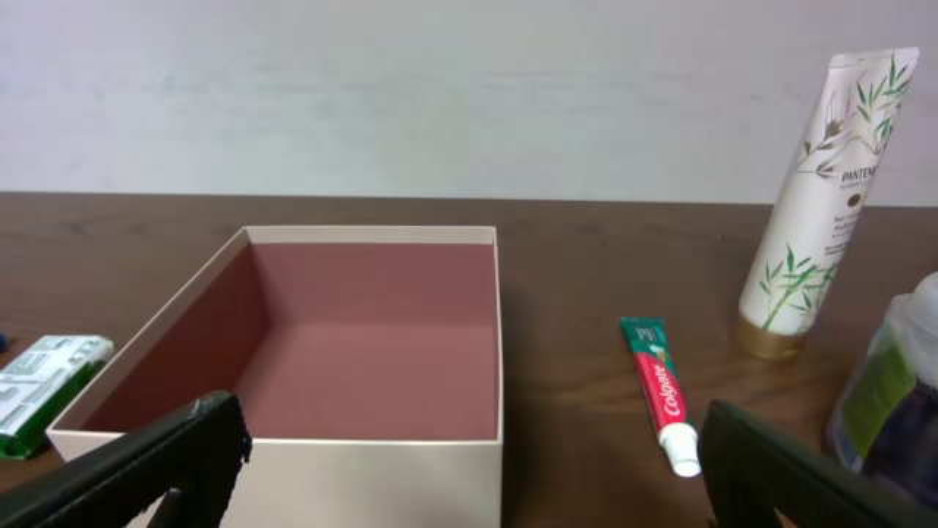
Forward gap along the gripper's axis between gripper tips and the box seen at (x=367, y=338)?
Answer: 0.25 meters
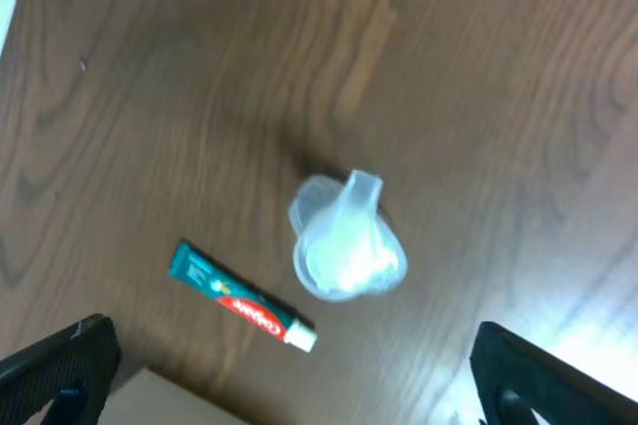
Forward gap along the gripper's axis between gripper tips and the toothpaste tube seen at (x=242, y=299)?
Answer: 0.20 meters
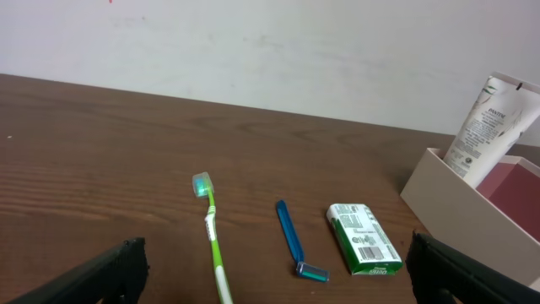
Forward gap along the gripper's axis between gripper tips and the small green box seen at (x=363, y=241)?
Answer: 0.16 meters
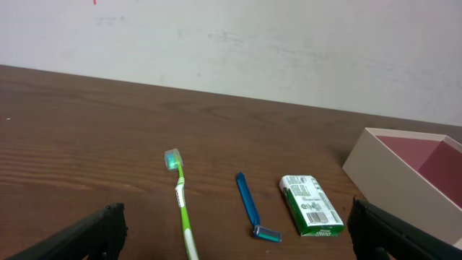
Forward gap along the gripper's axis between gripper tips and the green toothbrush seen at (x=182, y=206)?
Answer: 0.15 meters
